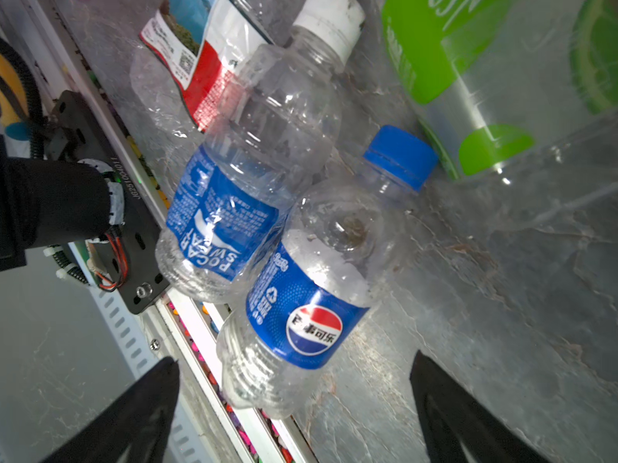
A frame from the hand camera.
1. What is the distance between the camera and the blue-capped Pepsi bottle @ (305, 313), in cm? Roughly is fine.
It's 12 centimeters away.
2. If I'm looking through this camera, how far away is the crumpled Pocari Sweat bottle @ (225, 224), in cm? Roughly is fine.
It's 13 centimeters away.
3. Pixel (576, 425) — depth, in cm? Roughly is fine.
That's 15 centimeters.
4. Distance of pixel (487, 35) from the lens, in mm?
88 millimeters from the camera.
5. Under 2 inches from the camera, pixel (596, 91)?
No.
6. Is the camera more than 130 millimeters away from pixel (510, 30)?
No.
